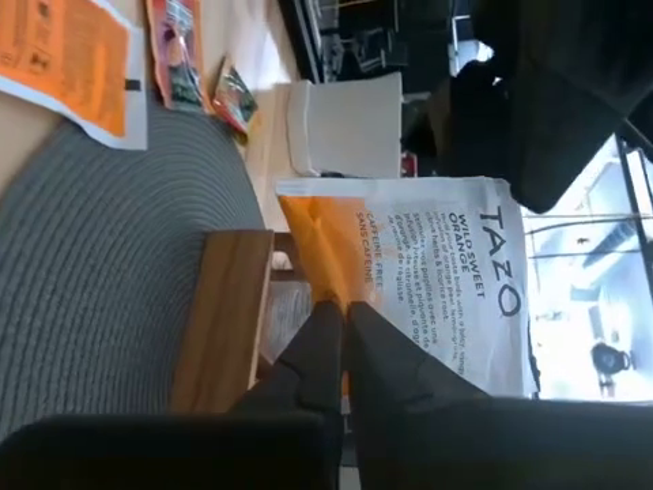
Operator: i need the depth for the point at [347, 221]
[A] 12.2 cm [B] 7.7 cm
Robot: A
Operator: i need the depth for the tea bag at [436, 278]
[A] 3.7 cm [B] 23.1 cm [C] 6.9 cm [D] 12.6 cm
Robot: D
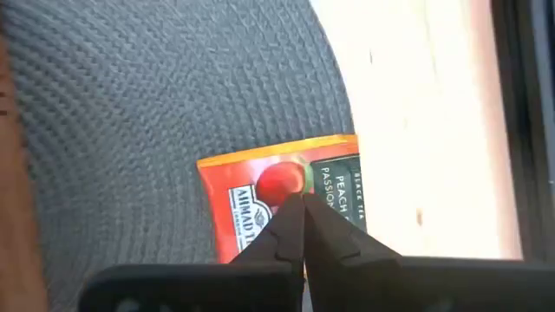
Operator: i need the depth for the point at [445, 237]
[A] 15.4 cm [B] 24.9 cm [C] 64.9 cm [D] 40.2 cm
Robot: A
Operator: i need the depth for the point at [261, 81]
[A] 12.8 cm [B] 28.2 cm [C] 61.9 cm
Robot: A
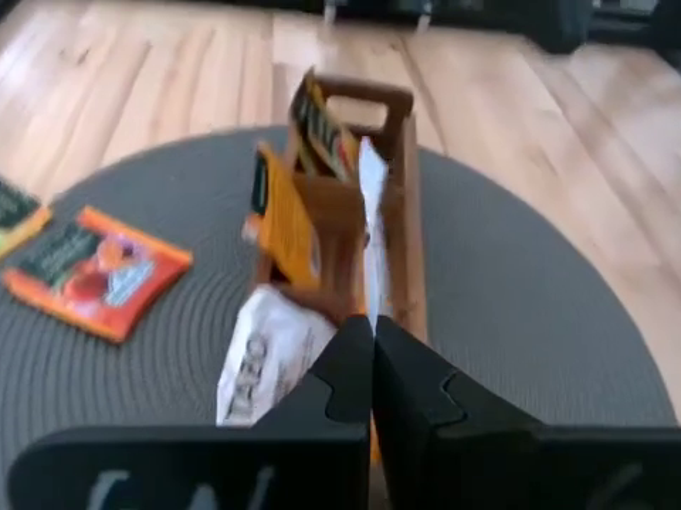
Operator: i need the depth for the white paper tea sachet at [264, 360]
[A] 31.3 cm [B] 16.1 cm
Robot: B
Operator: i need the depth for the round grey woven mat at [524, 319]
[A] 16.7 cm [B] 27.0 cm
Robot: B
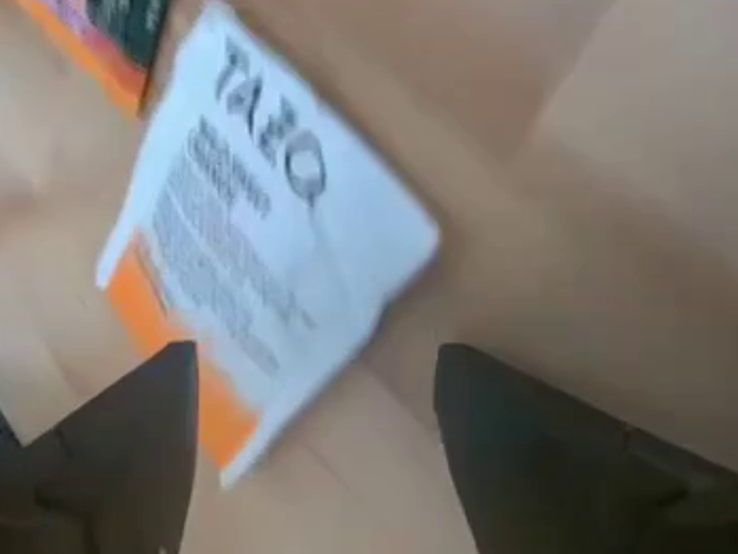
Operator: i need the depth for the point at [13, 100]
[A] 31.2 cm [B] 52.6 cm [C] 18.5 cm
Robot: C
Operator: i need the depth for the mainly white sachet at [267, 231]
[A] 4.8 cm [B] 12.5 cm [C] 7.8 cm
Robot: B
